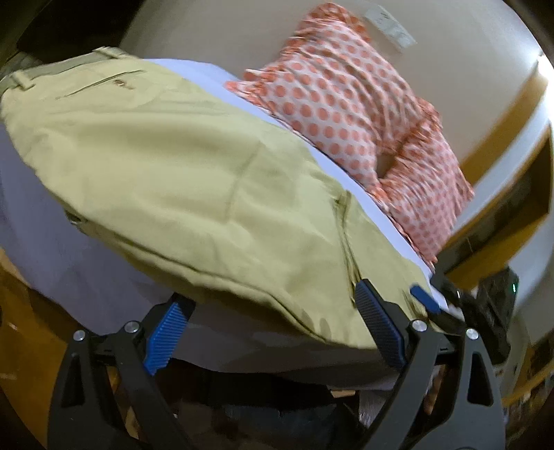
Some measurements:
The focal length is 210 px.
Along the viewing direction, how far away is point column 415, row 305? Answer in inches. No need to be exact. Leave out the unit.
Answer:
9
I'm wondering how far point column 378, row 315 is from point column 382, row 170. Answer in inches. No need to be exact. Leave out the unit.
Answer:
28
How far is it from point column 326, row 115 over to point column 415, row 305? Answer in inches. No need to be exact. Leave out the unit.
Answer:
17
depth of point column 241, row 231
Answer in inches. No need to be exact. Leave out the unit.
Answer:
5
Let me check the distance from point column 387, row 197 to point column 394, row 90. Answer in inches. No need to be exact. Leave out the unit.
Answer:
13
